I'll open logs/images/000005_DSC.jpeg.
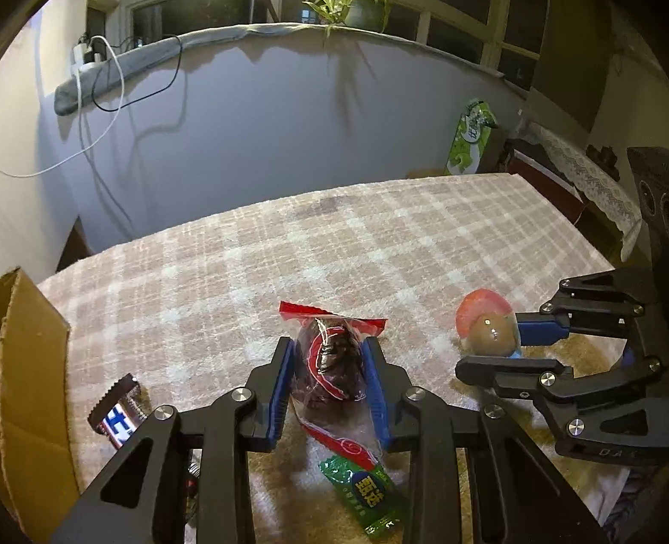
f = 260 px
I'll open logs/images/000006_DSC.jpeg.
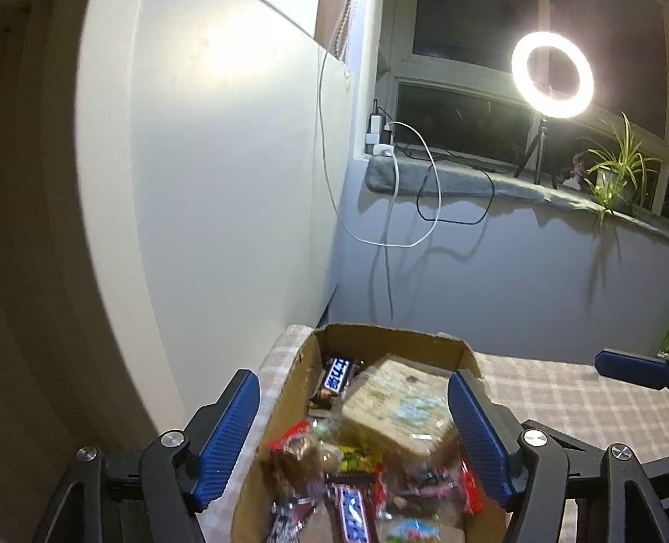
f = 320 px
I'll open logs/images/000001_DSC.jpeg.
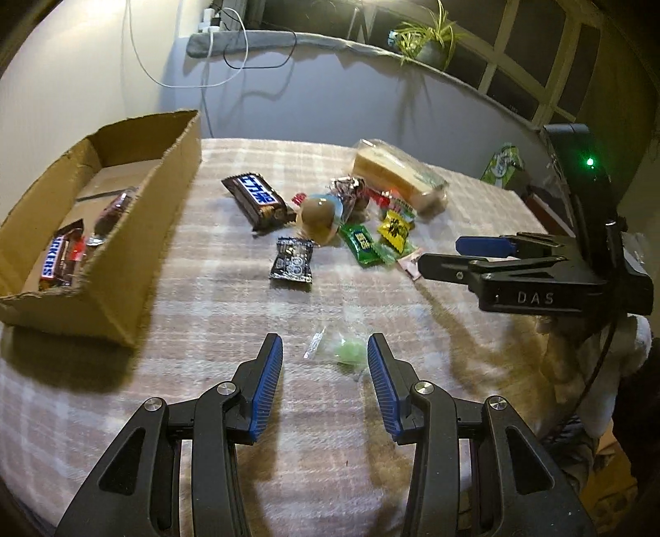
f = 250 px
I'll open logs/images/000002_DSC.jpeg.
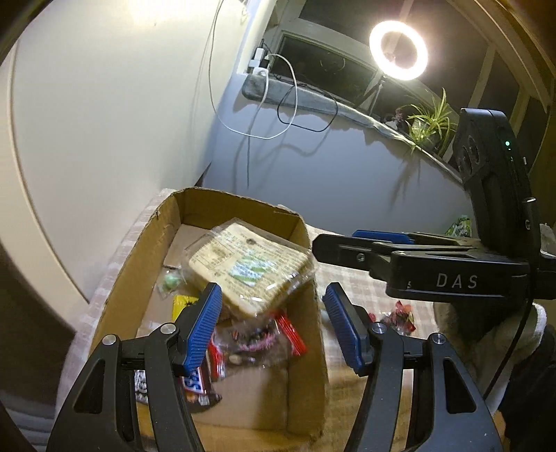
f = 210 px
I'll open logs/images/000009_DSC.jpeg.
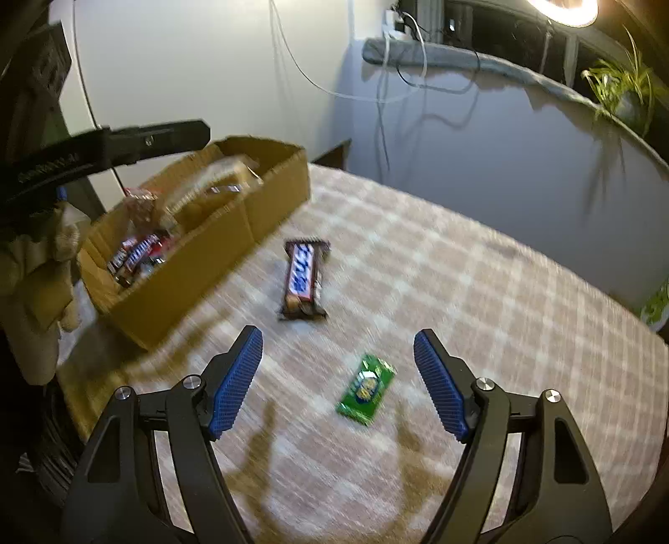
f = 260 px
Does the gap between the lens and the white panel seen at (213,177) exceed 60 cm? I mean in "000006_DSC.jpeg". No
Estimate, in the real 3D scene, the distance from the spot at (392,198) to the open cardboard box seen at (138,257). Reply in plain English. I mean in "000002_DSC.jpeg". Looks like 84.9 cm.
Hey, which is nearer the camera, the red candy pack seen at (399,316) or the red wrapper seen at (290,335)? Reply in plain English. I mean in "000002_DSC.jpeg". The red wrapper is the nearer one.
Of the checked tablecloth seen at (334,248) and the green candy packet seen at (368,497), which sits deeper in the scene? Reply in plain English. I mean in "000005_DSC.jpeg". the checked tablecloth
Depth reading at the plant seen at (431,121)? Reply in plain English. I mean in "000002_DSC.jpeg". That's 56.1 cm.
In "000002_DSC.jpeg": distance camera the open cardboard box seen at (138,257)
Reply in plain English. About 17.0 cm.
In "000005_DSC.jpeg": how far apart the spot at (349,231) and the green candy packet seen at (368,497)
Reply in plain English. Approximately 17.5 cm.
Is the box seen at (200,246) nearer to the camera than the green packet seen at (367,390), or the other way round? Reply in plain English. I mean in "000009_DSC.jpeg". The green packet sits closer.
